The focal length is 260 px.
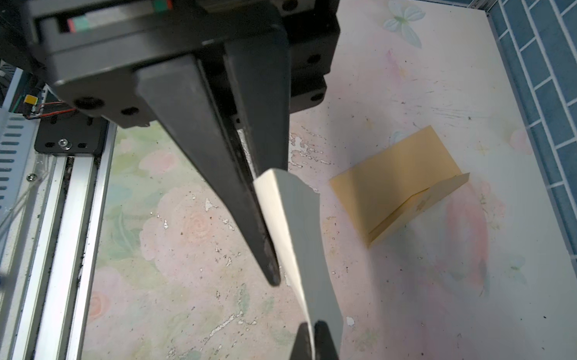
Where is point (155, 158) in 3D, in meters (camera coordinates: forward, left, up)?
(0.373, 0.180, 0.026)

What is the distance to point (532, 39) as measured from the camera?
50.7 cm

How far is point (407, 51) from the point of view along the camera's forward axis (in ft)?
1.637

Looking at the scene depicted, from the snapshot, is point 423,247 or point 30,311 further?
point 423,247

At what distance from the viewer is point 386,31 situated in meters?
0.509

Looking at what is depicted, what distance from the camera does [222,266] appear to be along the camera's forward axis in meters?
0.337

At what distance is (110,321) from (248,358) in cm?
16.1

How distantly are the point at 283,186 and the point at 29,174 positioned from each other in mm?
406

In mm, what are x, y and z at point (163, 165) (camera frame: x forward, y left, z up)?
(371, 168, 17)

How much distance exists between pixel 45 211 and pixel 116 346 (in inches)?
6.83

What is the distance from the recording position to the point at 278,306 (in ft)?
1.078

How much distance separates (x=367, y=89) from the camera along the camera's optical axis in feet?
1.499

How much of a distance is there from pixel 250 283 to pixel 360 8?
0.520 metres

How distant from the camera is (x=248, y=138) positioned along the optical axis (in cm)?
8.8

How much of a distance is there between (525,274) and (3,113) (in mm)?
775

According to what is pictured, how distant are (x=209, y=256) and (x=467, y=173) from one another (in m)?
0.417

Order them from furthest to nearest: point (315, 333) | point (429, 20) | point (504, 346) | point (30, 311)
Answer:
point (429, 20)
point (504, 346)
point (30, 311)
point (315, 333)

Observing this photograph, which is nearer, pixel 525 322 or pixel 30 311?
pixel 30 311

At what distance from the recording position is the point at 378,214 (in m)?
0.383

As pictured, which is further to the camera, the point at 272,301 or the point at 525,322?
the point at 525,322

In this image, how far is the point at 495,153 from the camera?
0.449 meters

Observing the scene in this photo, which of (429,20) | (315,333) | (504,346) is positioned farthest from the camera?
(429,20)

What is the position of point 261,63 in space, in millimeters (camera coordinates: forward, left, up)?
(85, 8, 35)
